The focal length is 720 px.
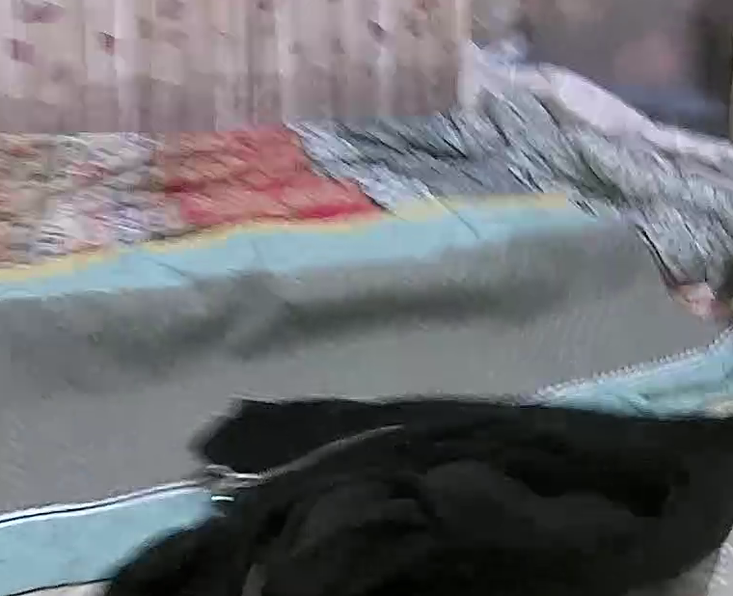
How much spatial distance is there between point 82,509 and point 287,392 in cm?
20.1

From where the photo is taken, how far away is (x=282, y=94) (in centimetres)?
133.0

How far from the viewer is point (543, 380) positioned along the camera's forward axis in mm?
616

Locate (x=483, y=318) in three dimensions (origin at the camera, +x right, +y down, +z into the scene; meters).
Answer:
(0.114, 0.019, 0.693)

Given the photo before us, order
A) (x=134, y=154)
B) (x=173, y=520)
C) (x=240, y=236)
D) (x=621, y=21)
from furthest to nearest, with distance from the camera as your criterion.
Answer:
(x=621, y=21) > (x=134, y=154) > (x=240, y=236) > (x=173, y=520)

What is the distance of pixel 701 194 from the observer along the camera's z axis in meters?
0.85

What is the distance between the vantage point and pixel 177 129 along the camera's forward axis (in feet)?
4.15

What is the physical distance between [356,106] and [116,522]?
110.5 cm

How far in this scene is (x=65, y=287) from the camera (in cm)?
61.1

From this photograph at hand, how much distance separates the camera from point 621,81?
1185 millimetres

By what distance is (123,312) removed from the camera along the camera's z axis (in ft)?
1.95

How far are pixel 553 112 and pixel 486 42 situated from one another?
366 millimetres

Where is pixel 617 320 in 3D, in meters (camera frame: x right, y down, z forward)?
(0.258, 0.018, 0.707)

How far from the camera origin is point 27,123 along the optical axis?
1.12 metres

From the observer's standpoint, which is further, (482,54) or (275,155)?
(482,54)

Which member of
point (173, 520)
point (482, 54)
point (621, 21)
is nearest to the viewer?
point (173, 520)

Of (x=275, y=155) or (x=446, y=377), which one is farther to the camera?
(x=275, y=155)

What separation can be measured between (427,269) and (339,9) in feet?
2.69

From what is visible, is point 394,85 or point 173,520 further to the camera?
point 394,85

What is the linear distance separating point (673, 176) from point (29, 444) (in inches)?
32.42

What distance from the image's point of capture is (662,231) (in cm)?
83.0

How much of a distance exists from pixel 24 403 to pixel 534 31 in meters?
1.25

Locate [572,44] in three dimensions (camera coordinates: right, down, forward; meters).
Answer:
(0.400, -0.499, 1.298)
